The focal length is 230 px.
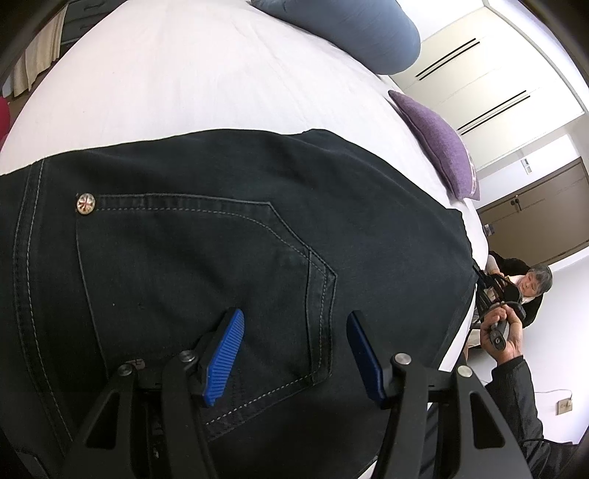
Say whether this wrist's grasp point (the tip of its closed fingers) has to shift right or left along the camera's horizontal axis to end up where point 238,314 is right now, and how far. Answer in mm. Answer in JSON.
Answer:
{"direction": "left", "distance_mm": 27}

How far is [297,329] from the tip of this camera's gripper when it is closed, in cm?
1.2

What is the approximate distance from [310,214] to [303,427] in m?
0.146

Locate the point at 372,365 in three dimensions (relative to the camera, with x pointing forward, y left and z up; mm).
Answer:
(72, -28, -41)

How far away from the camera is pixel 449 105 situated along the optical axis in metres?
1.514

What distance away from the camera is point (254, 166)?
14.9cm

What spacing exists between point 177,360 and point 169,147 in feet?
0.402

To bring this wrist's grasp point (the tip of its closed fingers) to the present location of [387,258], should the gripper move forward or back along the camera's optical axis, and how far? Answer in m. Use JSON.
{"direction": "forward", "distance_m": 0.069}

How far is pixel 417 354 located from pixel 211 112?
0.977 feet

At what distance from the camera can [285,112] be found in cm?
22.1

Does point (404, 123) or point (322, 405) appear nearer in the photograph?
point (322, 405)

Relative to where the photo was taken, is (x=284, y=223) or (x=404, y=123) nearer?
(x=284, y=223)

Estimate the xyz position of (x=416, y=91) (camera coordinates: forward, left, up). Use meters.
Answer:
(1.737, -1.321, 1.756)

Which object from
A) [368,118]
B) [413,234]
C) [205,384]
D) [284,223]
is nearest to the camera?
[205,384]

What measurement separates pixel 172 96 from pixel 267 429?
0.853ft

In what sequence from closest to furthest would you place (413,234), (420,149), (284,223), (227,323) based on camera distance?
1. (227,323)
2. (284,223)
3. (413,234)
4. (420,149)

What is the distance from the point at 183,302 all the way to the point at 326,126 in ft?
0.870

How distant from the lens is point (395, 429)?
0.041 metres

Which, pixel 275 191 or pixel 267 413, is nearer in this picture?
pixel 267 413

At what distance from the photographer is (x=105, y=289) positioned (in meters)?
0.080

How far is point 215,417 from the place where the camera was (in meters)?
0.087

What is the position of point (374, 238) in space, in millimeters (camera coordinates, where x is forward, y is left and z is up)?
(196, -72, 13)

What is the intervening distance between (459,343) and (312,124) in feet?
1.316

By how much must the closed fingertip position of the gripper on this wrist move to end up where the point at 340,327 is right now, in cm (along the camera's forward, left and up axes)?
(1.9, -3.2, -1.7)

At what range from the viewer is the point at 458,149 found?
1.637 feet

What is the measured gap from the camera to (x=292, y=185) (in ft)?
0.533

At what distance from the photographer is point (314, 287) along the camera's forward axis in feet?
0.483
